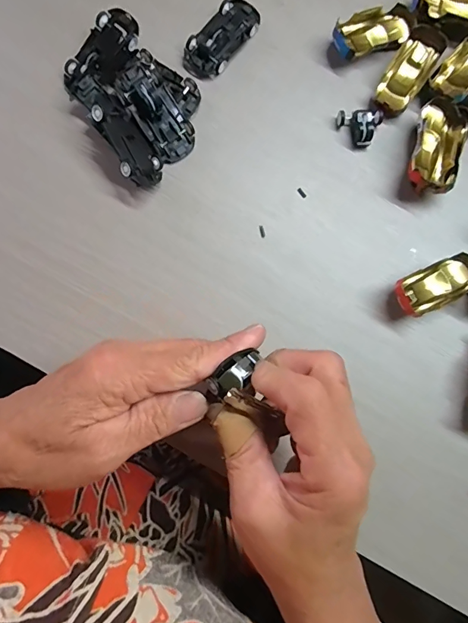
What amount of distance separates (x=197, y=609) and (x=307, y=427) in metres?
0.120

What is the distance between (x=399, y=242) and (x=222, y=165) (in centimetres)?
13.8

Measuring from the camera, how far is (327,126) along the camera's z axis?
0.308 metres

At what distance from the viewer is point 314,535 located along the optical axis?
7.03 inches

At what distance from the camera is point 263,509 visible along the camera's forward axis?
18.8 centimetres

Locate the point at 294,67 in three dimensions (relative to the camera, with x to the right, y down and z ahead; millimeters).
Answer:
(45, -182, 311)

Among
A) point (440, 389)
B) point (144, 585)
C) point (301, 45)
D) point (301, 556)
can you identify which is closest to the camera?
point (301, 556)

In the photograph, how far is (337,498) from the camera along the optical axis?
0.175 metres

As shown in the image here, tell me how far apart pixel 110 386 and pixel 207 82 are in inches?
9.19

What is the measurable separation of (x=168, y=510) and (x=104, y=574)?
0.287ft

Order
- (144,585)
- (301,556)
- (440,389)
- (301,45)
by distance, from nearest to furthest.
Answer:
(301,556), (144,585), (440,389), (301,45)

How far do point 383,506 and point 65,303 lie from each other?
25.4 centimetres

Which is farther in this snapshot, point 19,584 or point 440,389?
point 440,389

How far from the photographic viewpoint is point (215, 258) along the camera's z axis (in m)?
0.289

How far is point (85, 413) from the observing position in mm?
187

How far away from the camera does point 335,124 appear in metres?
0.308

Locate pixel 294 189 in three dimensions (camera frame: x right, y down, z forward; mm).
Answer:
(43, -87, 298)

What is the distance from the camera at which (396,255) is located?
29.8cm

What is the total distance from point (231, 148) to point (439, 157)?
15.0 centimetres

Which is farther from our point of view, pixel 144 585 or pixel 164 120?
pixel 164 120

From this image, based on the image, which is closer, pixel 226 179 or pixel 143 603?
pixel 143 603

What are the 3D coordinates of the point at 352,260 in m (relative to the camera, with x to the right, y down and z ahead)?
(0.084, -0.036, 0.296)

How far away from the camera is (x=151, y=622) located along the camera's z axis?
0.195 metres
